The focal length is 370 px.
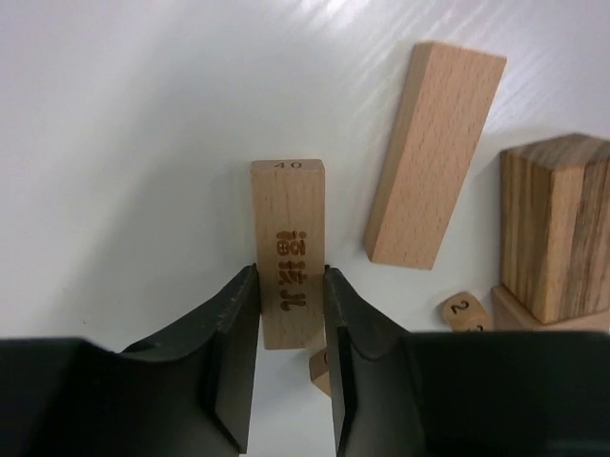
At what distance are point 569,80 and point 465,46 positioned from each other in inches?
1.59

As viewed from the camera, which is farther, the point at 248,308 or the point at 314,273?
the point at 314,273

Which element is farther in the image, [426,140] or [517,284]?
[517,284]

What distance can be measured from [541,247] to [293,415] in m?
0.139

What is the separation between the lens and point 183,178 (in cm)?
13.4

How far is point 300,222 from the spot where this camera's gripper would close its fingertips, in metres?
0.029

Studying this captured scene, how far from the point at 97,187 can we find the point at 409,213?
11.1cm

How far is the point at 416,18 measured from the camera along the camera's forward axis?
117 mm

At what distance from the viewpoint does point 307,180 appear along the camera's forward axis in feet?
0.403

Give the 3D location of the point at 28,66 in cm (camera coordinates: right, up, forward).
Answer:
(-8.8, 5.1, 11.6)

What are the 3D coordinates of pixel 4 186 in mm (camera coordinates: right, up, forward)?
(-107, 15, 130)

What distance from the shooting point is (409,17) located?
11.7 cm

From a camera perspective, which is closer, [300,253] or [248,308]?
[248,308]

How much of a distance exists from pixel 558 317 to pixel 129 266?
164 millimetres

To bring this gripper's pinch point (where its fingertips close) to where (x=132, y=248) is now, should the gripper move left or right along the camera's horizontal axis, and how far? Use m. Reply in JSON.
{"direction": "left", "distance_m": 0.061}

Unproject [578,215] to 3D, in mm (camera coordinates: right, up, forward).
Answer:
(87, 4, 119)

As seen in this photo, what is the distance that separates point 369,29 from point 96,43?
3.35 inches

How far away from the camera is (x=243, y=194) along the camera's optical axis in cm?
13.8

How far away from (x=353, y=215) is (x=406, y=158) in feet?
0.104

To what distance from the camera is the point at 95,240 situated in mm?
141

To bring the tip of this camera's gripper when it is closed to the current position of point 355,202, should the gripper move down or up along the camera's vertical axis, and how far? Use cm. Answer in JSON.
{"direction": "up", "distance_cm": 2.9}

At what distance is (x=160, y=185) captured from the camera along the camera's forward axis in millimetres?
134

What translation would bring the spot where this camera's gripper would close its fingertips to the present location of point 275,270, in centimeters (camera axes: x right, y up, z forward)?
(-0.5, 0.3, -1.3)

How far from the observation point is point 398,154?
4.90 inches

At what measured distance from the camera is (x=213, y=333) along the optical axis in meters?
0.082
